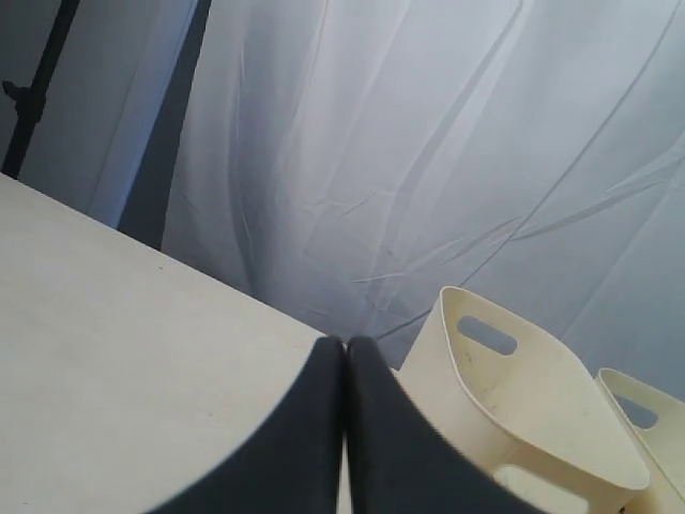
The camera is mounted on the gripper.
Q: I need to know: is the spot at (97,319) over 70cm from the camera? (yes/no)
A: no
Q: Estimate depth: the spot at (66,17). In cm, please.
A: 67.6cm
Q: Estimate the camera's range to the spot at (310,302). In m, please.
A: 0.855m
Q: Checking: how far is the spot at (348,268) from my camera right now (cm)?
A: 81.3cm
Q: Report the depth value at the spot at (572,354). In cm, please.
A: 59.7cm
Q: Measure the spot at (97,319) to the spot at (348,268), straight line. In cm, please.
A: 39.2cm
